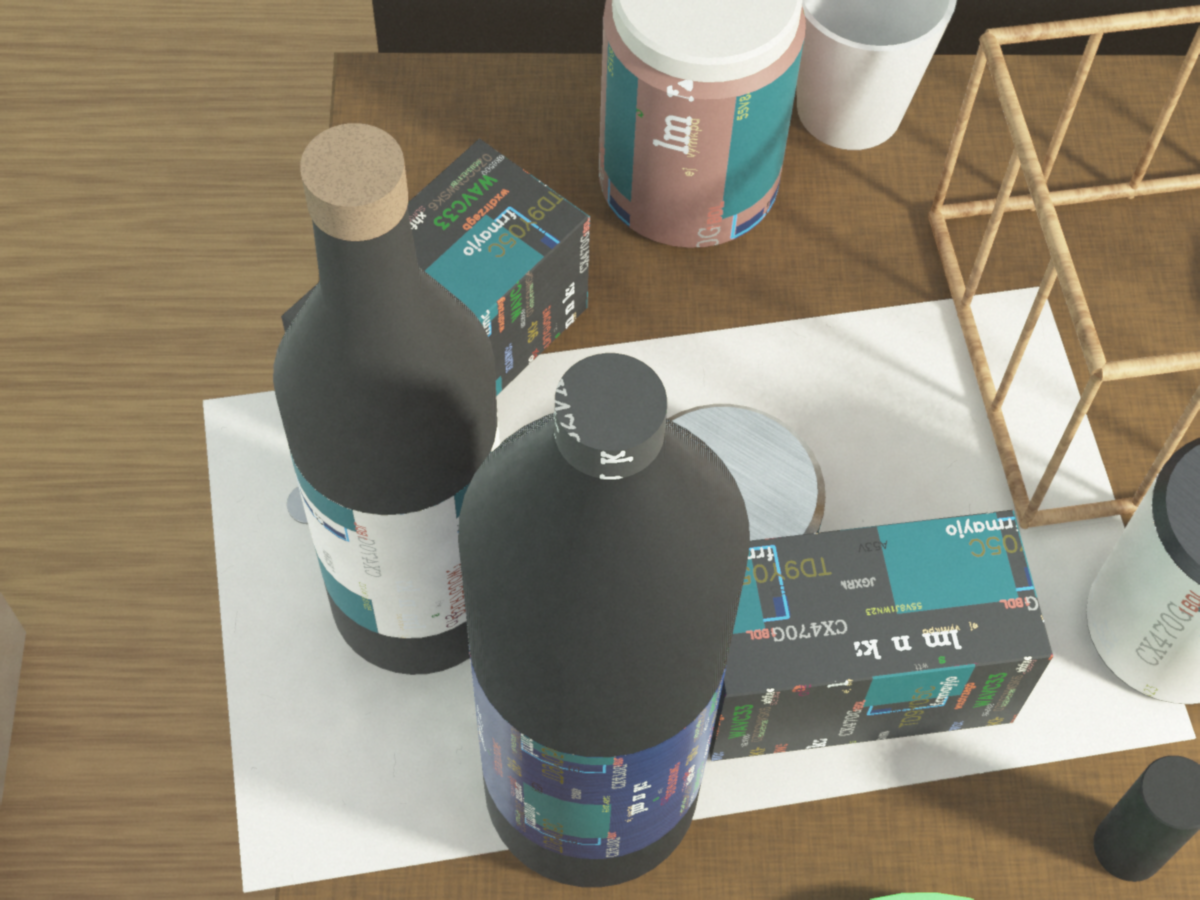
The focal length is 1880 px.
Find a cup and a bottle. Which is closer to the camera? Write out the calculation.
Cup: at (862, 77), depth ≈ 86.8 cm
Bottle: at (383, 410), depth ≈ 61.3 cm
Compare the depths: 61.3 < 86.8
Closer: bottle
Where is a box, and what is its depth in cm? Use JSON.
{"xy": [880, 636], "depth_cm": 72.3}
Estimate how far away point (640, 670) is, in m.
0.550
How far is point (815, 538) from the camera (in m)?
0.742
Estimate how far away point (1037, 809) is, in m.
0.769
